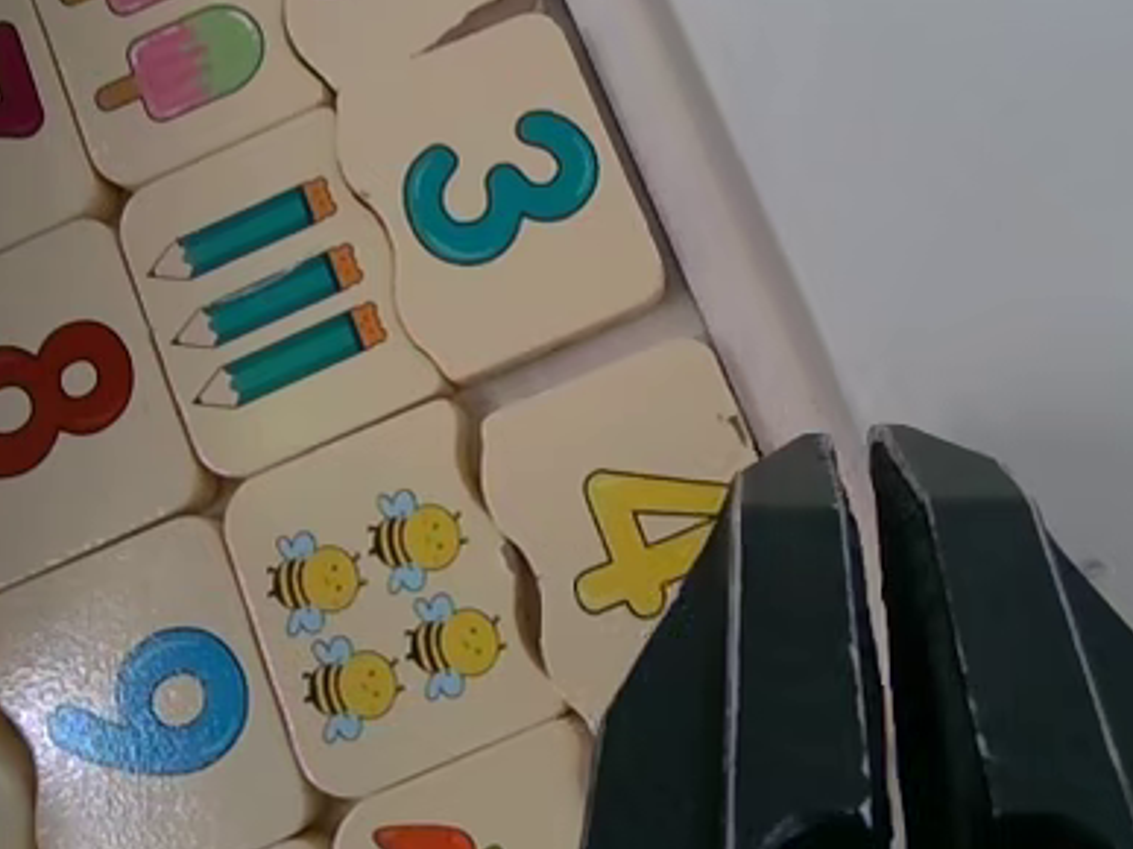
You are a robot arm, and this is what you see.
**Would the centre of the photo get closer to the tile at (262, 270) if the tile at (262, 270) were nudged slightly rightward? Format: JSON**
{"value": "yes"}

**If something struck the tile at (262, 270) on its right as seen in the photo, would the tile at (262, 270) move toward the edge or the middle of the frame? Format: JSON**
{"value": "the edge"}

